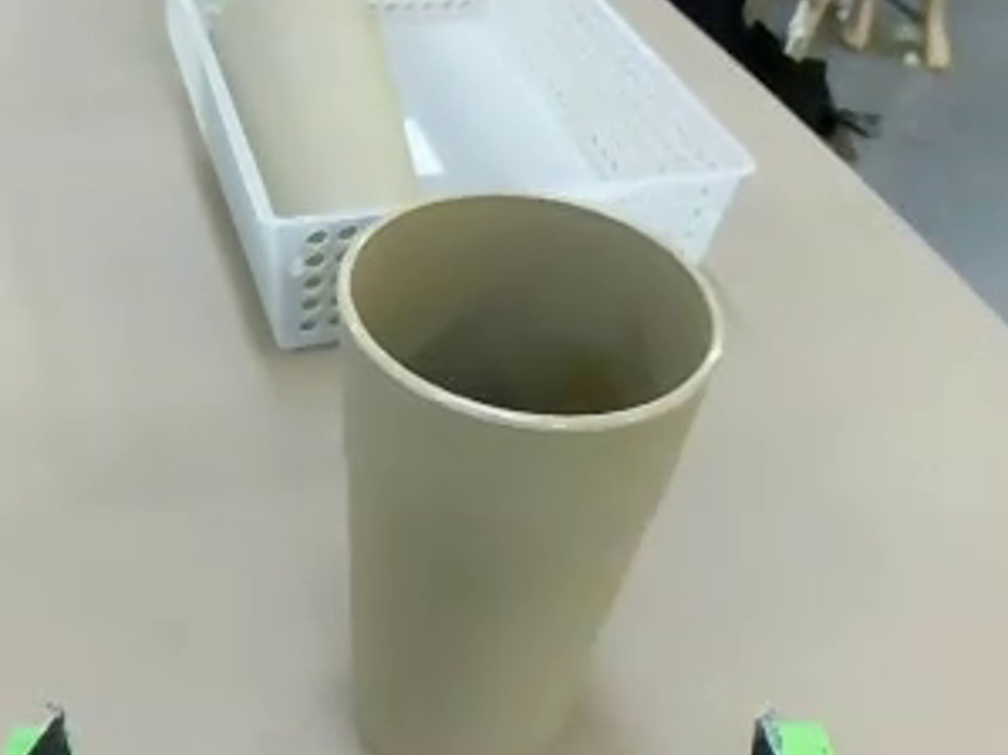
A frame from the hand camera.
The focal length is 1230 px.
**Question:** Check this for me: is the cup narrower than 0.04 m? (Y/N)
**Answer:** N

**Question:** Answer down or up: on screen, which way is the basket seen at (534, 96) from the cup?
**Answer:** up

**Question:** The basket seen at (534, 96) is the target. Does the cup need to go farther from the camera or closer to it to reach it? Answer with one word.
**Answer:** farther

